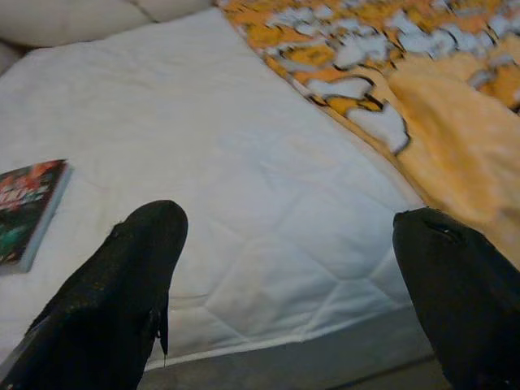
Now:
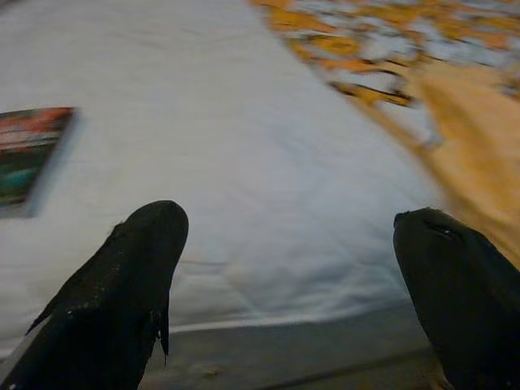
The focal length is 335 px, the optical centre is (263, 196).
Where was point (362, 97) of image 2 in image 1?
[337, 107]
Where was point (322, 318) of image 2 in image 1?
[311, 336]
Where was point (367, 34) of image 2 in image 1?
[342, 39]
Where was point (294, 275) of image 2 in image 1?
[275, 299]
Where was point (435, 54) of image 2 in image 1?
[410, 50]
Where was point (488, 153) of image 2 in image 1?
[459, 152]
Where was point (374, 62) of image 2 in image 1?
[347, 69]
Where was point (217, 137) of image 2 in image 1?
[196, 169]
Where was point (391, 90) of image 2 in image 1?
[364, 96]
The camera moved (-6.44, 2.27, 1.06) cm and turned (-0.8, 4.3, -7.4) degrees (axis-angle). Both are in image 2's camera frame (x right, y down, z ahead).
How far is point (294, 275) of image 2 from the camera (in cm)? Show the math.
In image 1: (275, 299)
Lens distortion: small
Corrected for the turn = (275, 299) rotated by (0.8, -4.3, 7.4) degrees = (237, 293)
Parallax in x = 237 - 294 = -57 px
Pixels from centre = 237 - 263 = -26 px
Depth = (focal length * move right - pixels from centre * move ahead) / parallax = (335 * (-6.44) - (-26) * 1.06) / (-57) = (-2157.4 - (-27.56)) / (-57) = -2129.84 / (-57) = 37.4 cm
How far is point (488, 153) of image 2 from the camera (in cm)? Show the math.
In image 1: (459, 152)
Lens distortion: small
Corrected for the turn = (459, 152) rotated by (0.8, -4.3, 7.4) degrees = (431, 172)
Parallax in x = 431 - 488 = -57 px
Pixels from centre = 431 - 263 = 168 px
Depth = (focal length * move right - pixels from centre * move ahead) / parallax = (335 * (-6.44) - 168 * 1.06) / (-57) = (-2157.4 - 178.08) / (-57) = -2335.48 / (-57) = 41.0 cm
